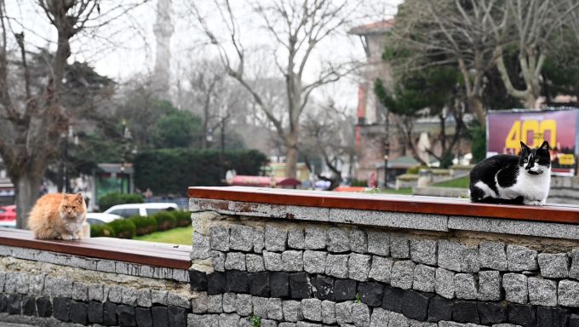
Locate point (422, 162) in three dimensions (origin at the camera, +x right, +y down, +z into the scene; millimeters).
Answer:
(7506, -72, 39656)

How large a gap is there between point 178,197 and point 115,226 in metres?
25.4

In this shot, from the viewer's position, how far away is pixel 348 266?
588 centimetres

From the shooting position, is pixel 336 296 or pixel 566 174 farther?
pixel 566 174

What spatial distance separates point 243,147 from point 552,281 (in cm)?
6336

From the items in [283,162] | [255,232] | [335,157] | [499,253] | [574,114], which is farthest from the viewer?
[283,162]

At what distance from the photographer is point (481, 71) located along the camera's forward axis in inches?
1075

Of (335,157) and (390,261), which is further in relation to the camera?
(335,157)

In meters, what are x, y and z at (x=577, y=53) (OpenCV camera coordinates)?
(11.83, -4.53, 28.91)

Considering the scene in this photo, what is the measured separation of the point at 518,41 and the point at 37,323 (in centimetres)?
2240

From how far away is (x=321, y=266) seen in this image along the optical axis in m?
6.01

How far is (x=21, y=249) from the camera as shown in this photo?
27.1 feet

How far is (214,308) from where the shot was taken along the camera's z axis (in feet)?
21.8

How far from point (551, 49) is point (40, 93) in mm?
18912

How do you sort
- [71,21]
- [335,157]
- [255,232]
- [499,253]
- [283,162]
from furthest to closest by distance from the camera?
1. [283,162]
2. [335,157]
3. [71,21]
4. [255,232]
5. [499,253]

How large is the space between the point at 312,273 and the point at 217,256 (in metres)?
1.03

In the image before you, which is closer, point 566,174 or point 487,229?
point 487,229

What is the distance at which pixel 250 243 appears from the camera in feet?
21.1

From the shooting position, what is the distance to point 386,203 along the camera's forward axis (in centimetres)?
559

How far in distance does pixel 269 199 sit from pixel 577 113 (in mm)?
18212

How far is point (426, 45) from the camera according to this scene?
27.5 meters

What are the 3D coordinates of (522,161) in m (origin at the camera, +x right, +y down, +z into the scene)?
(1.76, -0.02, 5.32)

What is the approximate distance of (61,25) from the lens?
58.7ft
